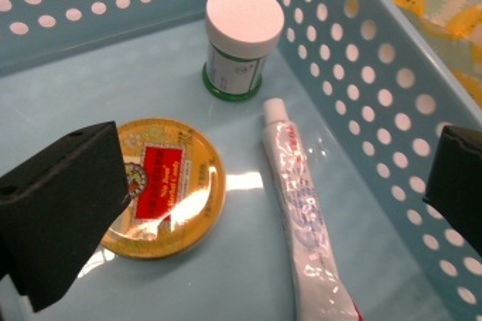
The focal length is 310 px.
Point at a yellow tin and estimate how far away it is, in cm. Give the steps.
Position in the image: (168, 187)
Endpoints: (157, 258), (178, 122)
Span in pixels = √((178 - 157)² + (258 - 122)²) = 138 px
Physical span ≈ 6.7 cm
Depth = focal length · physical span / span in pixels = 310 · 6.7 / 138 = 15.1 cm
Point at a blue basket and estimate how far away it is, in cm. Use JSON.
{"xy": [407, 156], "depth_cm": 15.4}
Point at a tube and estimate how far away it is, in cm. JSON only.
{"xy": [301, 226], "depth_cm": 15.6}
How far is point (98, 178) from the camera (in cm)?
7.2
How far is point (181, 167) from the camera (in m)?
0.151
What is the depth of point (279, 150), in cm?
17.0
